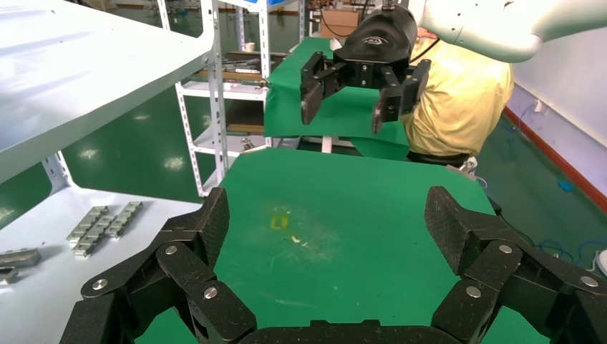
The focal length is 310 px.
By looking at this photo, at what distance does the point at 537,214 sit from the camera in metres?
2.046

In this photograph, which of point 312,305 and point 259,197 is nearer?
point 312,305

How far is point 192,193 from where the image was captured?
1.994 m

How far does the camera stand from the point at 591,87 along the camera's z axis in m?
2.330

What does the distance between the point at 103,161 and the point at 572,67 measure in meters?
3.731

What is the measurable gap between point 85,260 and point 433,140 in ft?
4.208

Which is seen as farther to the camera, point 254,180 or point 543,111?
point 543,111

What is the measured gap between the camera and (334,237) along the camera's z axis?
0.568 metres

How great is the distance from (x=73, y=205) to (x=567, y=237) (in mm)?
2459

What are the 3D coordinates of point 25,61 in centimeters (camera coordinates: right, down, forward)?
(-37.1, -15.1, 41.1)

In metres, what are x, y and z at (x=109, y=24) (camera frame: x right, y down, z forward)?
(-0.360, -0.280, 0.571)

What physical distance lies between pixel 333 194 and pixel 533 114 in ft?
10.199

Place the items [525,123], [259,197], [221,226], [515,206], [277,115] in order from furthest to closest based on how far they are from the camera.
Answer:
[525,123] > [515,206] > [277,115] > [259,197] > [221,226]

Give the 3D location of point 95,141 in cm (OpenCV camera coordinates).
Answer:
(-165.7, -27.2, 245.3)

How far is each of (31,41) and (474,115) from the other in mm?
1353

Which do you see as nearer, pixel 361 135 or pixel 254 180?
pixel 254 180

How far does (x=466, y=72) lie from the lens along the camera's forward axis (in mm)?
1210

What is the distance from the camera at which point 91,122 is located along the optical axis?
1.046 ft

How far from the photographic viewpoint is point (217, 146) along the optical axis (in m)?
0.696

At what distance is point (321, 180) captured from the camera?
713 mm

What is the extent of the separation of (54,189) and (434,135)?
1.333 m

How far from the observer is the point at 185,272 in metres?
0.095

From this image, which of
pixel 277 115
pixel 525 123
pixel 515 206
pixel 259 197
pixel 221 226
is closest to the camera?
pixel 221 226
